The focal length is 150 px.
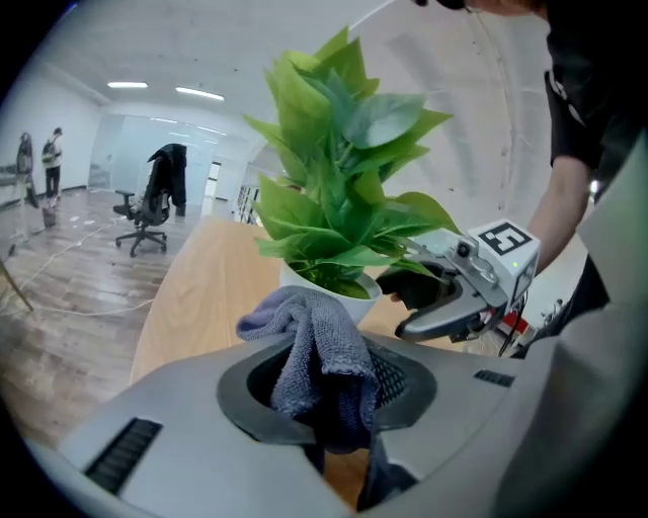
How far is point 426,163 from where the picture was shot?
12.251 ft

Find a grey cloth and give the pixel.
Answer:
[315, 349]

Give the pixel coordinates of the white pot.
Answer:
(330, 293)

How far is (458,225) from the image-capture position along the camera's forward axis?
4.267m

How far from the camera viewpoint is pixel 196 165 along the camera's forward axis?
3.105 meters
